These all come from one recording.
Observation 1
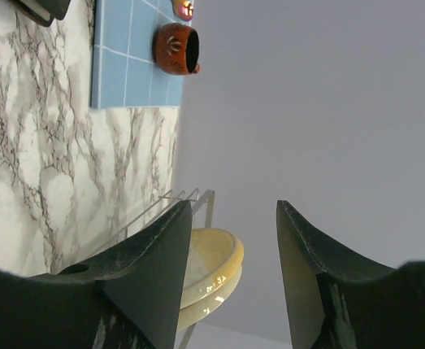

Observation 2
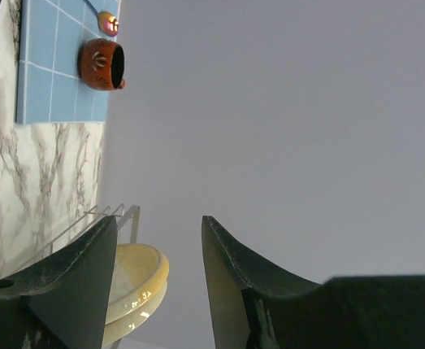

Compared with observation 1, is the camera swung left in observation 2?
No
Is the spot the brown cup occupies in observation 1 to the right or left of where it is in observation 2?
Right
